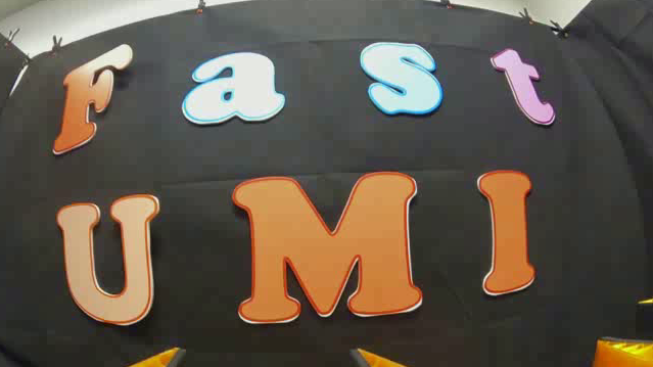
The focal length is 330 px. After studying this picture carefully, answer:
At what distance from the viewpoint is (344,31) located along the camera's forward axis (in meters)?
0.818

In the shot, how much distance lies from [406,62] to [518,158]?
413mm

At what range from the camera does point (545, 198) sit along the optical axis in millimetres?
757

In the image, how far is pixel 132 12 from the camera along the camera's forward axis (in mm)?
877

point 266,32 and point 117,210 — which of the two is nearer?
point 117,210

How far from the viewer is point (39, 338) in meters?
0.484

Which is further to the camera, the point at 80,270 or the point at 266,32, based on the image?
the point at 266,32

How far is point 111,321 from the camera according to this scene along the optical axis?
1.784ft

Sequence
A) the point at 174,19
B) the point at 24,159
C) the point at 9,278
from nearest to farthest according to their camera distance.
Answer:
1. the point at 9,278
2. the point at 24,159
3. the point at 174,19

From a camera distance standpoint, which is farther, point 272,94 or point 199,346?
point 272,94

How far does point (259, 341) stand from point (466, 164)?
66.2 centimetres

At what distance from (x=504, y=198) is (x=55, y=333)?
1.160 meters

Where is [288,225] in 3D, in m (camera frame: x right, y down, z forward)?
(-0.076, 0.096, 0.652)

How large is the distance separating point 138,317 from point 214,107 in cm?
56.4

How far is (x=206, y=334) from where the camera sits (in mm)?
579

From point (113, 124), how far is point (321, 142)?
1.651 feet

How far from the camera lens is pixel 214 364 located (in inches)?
22.27

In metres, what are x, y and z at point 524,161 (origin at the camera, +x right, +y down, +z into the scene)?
(0.552, -0.086, 0.786)

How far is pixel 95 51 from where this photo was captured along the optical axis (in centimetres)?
74.9

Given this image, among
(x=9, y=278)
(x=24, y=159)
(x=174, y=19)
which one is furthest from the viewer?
(x=174, y=19)

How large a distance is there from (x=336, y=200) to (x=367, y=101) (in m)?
0.284

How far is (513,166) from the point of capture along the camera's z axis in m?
0.774

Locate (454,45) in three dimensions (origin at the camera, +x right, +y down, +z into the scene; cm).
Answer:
(39.8, -47.2, 85.2)
